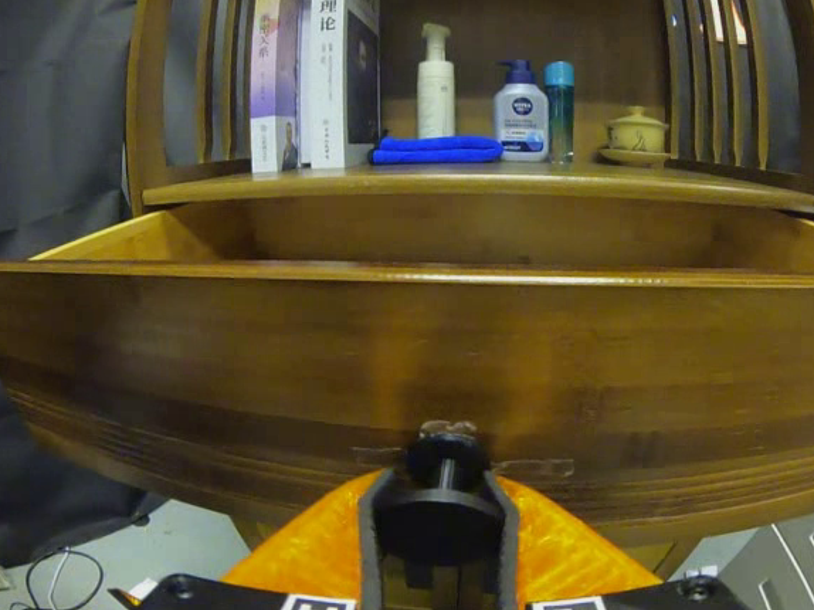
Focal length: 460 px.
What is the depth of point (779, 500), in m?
0.139
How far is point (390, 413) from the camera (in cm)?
13.6
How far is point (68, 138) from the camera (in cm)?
57.7
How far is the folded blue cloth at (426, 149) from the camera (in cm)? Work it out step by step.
Real size ≈ 13.2 cm
Edges: (373, 151), (501, 148)
Apparent size = √((501 - 373)² + (151 - 148)²) = 128 px
Distance = focal length × real size / apparent size = 460 × 13.2 / 128 = 47.4 cm
